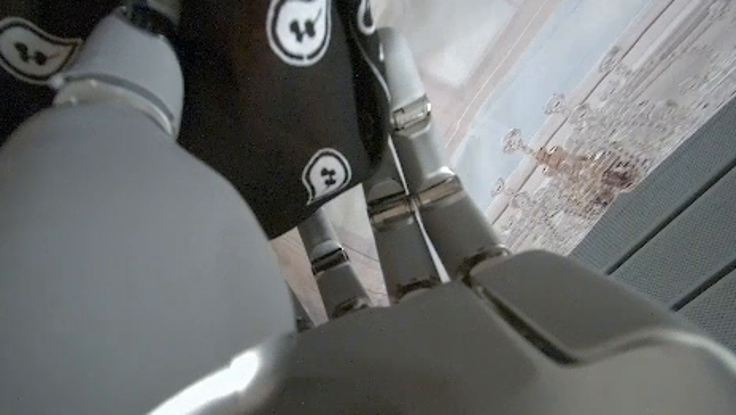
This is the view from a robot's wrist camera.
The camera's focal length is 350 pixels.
Prompt: Tell me how far it is between point 611,118 and point 658,35.
A: 82 mm
B: 44 mm
Response: A

Prompt: Give the depth of point 549,224 relative to the camera.
A: 247 mm
B: 521 mm
C: 1098 mm
D: 117 mm
Response: B

Prompt: I need the actual distance from point 337,220 to point 471,99, not the on-screen one.
A: 104 mm
B: 194 mm
Response: B

Prompt: Find the depth of point 658,35.
A: 594 mm
B: 411 mm
Response: B

Prompt: How far from point 561,162 is point 549,224?
A: 37 mm
B: 56 mm
C: 83 mm
D: 124 mm
Response: C

Prompt: is point 638,228 behind point 611,118 depth-wise
A: No
B: Yes
Response: B

Prompt: Which is farther away in this picture, point 471,99 or point 561,162?
A: point 471,99
B: point 561,162
Response: B

Prompt: What's the camera depth reading for point 337,220?
A: 452 mm
B: 314 mm
Response: A

